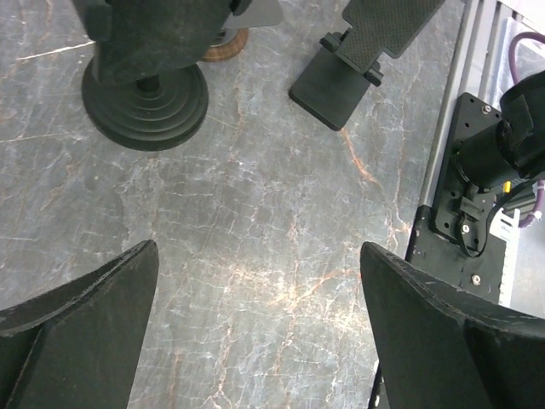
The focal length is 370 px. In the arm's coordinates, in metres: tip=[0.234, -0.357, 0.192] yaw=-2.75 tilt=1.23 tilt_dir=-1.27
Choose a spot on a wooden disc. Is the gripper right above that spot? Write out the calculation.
Wooden disc: at (220, 53)
Where the gripper would land: (209, 295)
Error right in the image ~ 0.000 m
Error up in the image ~ 0.240 m
Image right, in the arm's axes = (cos(yaw), sin(yaw)) = (cos(-2.75), sin(-2.75)) = (-0.924, -0.382)
Image up, in the arm's axes = (-sin(yaw), cos(yaw)) = (0.382, -0.924)
Move = error right * image right + error up * image up = 0.000 * (-0.924, -0.382) + 0.240 * (0.382, -0.924) = (0.092, -0.222) m
Goal = tip + move = (0.234, -0.357) + (0.092, -0.222) = (0.326, -0.579) m
Length of the move = sqrt(0.092**2 + (-0.222)**2) = 0.240 m
Lined up (within 0.02 m)? 0.240 >= 0.02, so no
